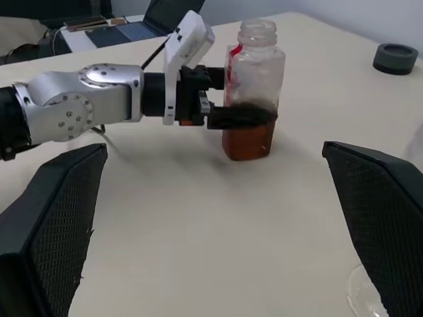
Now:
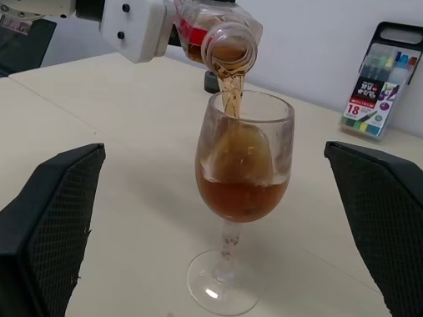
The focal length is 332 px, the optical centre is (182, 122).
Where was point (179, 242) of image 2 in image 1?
[335, 244]
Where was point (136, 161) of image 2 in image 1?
[289, 141]
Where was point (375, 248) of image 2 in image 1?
on the gripper
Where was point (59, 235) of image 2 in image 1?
on the gripper
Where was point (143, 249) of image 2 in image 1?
[293, 241]
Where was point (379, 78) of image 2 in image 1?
out of view
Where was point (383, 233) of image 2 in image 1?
on the gripper
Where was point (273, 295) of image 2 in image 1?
out of view
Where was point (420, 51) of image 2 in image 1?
out of view
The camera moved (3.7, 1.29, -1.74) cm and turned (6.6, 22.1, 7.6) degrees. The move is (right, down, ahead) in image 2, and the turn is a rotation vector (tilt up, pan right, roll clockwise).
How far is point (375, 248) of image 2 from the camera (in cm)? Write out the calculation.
In image 1: it moves with the camera, so can't triangulate
Depth ≈ 7.9 cm
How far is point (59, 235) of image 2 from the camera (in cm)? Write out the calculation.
In image 1: it moves with the camera, so can't triangulate
Depth ≈ 6.9 cm
